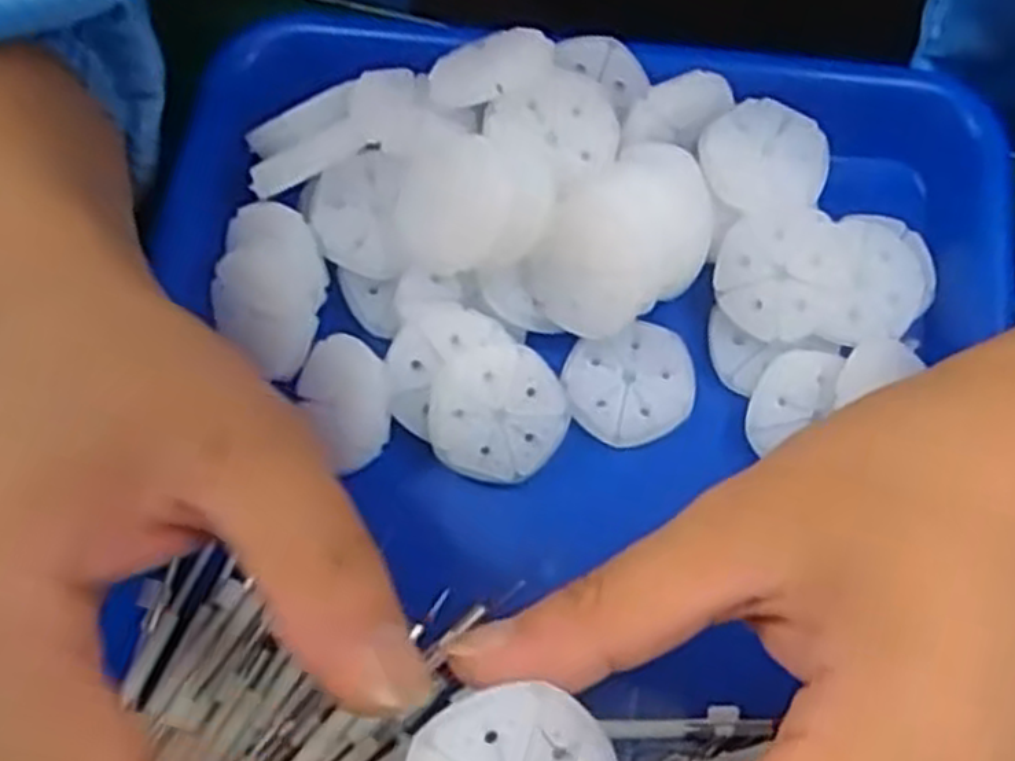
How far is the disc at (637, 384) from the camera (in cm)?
29.3
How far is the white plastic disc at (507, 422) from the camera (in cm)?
28.2
